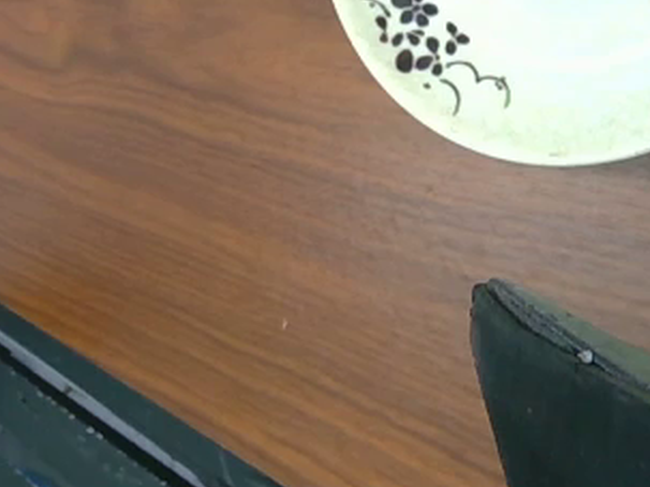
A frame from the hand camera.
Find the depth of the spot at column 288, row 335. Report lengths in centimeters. The camera is 33.6 cm from the spot at column 288, row 335.
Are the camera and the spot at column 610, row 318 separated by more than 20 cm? Yes.
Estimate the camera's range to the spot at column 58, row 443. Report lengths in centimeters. It's 47.3 cm away.
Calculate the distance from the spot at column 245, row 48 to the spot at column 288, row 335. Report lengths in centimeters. Around 11.4 cm.
